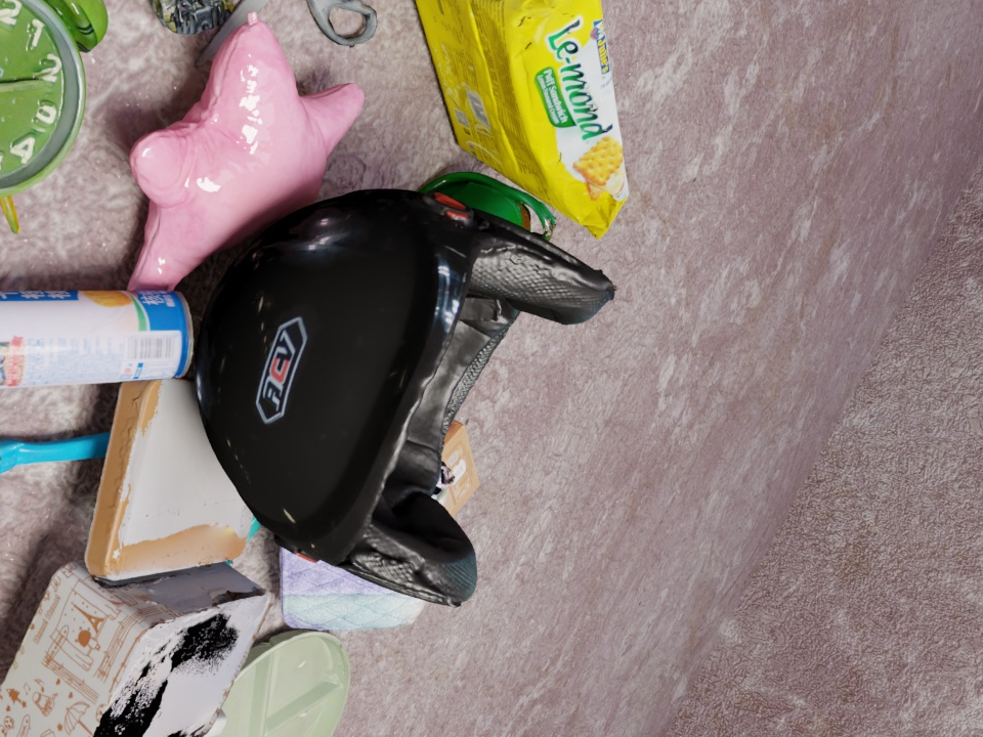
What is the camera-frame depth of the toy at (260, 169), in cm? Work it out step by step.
Opposite edges: (296, 89), (126, 287)
Actual span parallel to the image plane ~ 16.1 cm
Span in pixels = sqrt((296 - 126)**2 + (287 - 89)**2) = 261 px
Focal length ~ 940 px
Distance = focal length * actual span / span in pixels = 940 * 16.1 / 261 = 58.0 cm
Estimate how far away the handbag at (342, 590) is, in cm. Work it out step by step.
Opposite edges: (280, 570), (458, 476)
Actual span parallel to the image plane ~ 16.6 cm
Span in pixels = sqrt((458 - 280)**2 + (570 - 476)**2) = 201 px
Distance = focal length * actual span / span in pixels = 940 * 16.6 / 201 = 77.6 cm
